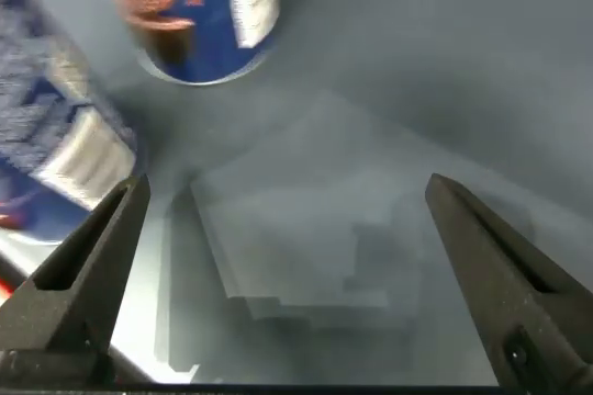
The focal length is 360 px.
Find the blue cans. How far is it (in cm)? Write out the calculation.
Pixel: (201, 44)
Endpoints: (137, 42), (268, 42)
Apparent span = 268 - 137 = 131 px
True span ≈ 5.6 cm
Depth = focal length · true span / apparent span = 360 · 5.6 / 131 = 15.4 cm
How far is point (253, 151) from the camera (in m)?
0.154
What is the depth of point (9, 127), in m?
0.090
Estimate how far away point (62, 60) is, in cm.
9.9
